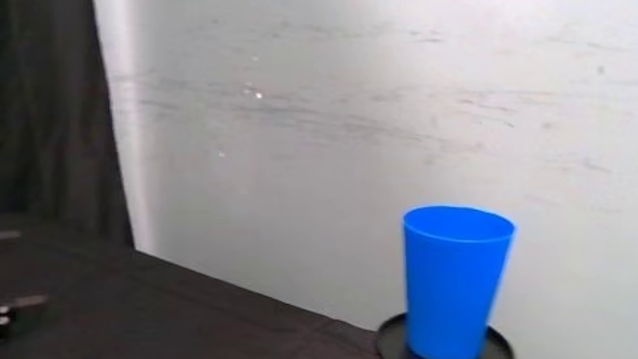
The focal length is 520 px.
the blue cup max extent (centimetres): 9.5
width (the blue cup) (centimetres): 4.9
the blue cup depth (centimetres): 26.7
